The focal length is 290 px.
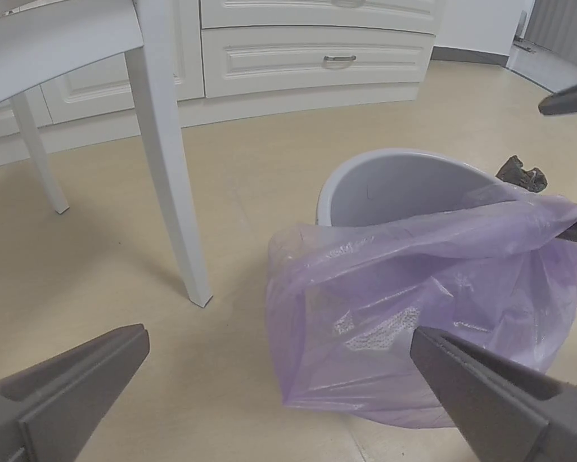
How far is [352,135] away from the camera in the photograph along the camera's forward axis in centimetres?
77.6

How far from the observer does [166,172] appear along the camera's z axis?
232 millimetres

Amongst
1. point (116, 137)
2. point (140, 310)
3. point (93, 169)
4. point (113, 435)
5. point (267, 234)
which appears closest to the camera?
point (113, 435)

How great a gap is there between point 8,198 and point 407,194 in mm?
794

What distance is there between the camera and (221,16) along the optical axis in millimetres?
547

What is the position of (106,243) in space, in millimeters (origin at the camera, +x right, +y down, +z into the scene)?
(-321, 29, 463)

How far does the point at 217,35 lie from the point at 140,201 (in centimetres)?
42.6

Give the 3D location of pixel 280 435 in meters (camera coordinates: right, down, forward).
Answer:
(-0.007, 0.240, 0.309)

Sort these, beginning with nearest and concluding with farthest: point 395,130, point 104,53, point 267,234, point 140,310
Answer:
point 104,53, point 140,310, point 267,234, point 395,130

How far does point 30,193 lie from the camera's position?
20.34 inches

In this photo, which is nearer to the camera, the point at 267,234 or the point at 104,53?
the point at 104,53

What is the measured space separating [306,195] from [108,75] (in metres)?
0.539

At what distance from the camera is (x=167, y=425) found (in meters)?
0.300

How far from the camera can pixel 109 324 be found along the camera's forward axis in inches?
14.67

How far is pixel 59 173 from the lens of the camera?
0.572 metres

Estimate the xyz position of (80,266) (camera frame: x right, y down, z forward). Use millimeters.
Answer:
(-346, 69, 424)

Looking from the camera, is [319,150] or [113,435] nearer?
[113,435]

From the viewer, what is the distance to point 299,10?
23.56 inches

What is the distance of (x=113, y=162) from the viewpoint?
616 millimetres

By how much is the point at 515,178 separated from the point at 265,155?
53.5 cm

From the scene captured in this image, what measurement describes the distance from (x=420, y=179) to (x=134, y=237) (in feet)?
1.504

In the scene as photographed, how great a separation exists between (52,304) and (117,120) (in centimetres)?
48.9

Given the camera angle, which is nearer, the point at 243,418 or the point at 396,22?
the point at 243,418
